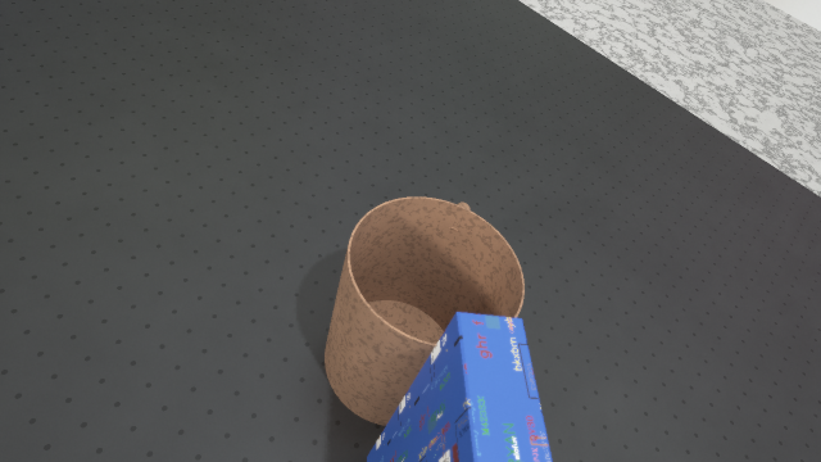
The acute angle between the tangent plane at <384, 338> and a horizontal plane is 89 deg.
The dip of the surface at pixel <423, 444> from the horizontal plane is 90 deg.
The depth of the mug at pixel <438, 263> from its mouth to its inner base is 104 mm.
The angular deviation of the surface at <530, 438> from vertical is 90 deg.
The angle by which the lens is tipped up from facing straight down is 43 deg.
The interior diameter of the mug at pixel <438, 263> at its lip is 90 mm.
